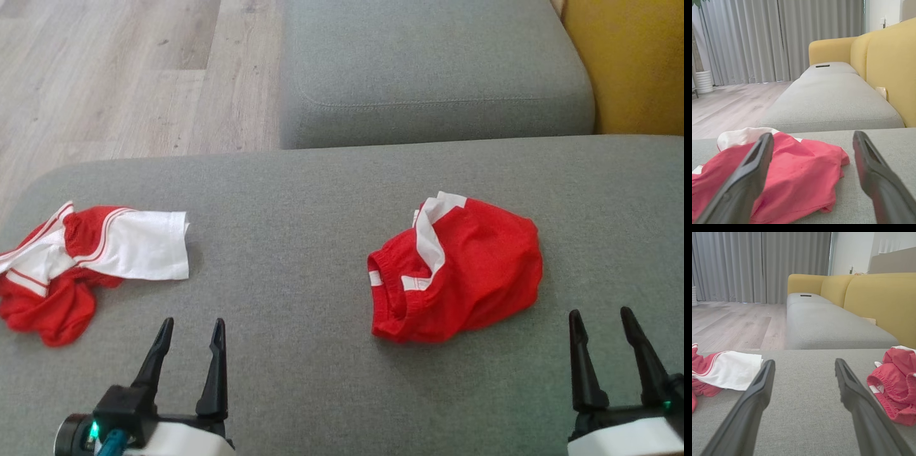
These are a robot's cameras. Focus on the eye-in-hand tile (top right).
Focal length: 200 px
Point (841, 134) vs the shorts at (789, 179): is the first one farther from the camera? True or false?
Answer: True.
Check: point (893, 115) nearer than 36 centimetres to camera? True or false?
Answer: False.
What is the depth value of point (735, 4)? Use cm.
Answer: About 373.2 centimetres.
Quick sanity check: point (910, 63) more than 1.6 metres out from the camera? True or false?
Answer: False.
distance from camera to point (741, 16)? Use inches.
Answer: It's about 148.8 inches away.
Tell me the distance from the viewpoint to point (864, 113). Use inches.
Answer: I'd estimate 27.9 inches.
